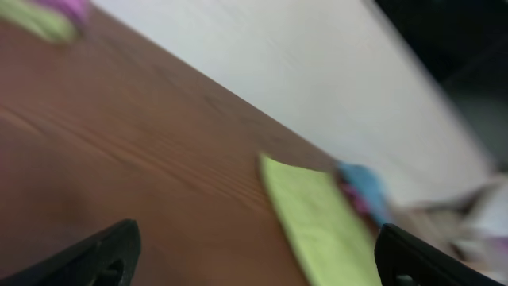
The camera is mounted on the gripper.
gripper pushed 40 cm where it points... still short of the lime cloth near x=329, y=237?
No.
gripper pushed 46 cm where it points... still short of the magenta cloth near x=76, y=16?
No.
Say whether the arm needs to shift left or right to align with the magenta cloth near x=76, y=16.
Left.
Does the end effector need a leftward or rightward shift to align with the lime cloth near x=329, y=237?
Right.
